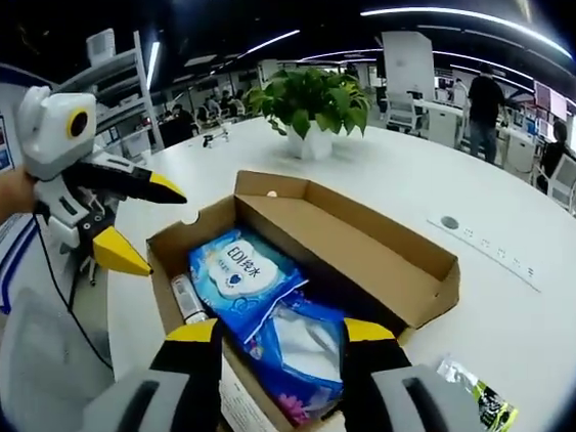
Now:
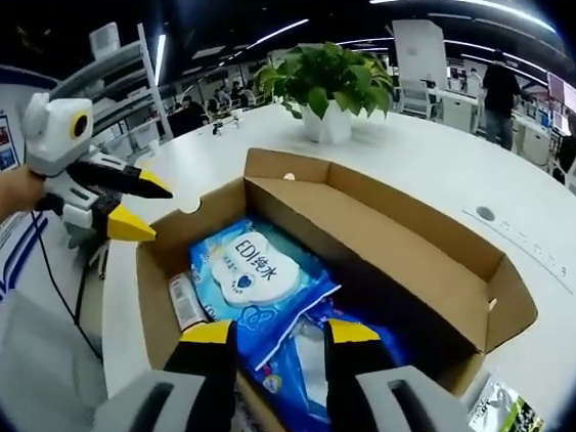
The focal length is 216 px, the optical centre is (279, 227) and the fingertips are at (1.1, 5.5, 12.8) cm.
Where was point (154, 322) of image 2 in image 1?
[166, 310]
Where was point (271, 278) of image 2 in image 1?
[256, 276]
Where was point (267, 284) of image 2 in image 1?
[253, 280]
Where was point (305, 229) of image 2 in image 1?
[283, 239]
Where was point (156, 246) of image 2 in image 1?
[160, 251]
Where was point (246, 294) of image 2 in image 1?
[236, 288]
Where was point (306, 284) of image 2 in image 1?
[283, 280]
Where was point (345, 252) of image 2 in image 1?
[312, 257]
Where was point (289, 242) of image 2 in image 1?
[270, 248]
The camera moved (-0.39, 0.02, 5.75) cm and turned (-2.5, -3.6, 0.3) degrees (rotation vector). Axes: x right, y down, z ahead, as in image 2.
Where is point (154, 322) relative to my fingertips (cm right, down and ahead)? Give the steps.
Match in image 1: (166, 310)
Lens distortion: too large to triangulate
Depth by eye ~ 14.0 cm
Right of the camera ~ -9.9 cm
Down from the camera ~ 7.7 cm
From the fingertips = (right, down, depth) - fingertips = (-9.9, 7.7, 14.0) - (1.1, 5.5, 12.8) = (-11.0, 2.2, 1.2) cm
Would the fingertips close on that exact spot? no
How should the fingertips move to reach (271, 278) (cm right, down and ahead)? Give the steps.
Match in image 1: (256, 276)
Lens distortion: small
Without the rotation = (256, 276) rotated by (2.5, 3.6, -0.3) degrees = (270, 266)
Shift in y = 266 - 278 = -12 px
Pixels from centre = 266 - 227 = 39 px
Depth = (focal length * move down - pixels from centre * move ahead) / shift = (216 * 0.02 - 39 * 5.75) / (-12) = (4.32 - 224.25) / (-12) = -219.93 / (-12) = 18.3 cm
Right of the camera = (x - centre x) * depth / focal length = (271 - 279) * 18.3 / 216 = -0.7 cm
Down from the camera = (y - centre y) * depth / focal length = (278 - 227) * 18.3 / 216 = 4.3 cm
From the fingertips = (right, down, depth) - fingertips = (-0.7, 4.3, 18.3) - (1.1, 5.5, 12.8) = (-1.8, -1.2, 5.5) cm
Would the fingertips close on that exact spot? no
